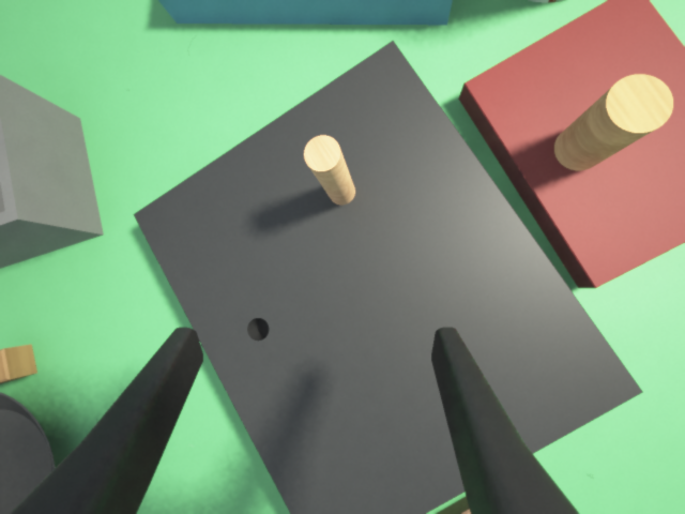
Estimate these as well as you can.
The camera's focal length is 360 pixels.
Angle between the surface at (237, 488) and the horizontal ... 0°
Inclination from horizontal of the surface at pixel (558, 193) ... 0°
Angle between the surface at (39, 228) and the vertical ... 1°
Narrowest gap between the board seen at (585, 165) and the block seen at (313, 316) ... 1.2 centimetres
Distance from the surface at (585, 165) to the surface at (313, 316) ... 15.5 centimetres
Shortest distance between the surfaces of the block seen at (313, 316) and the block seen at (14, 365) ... 11.3 centimetres
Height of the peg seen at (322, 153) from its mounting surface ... 5.6 centimetres
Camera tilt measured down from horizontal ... 81°
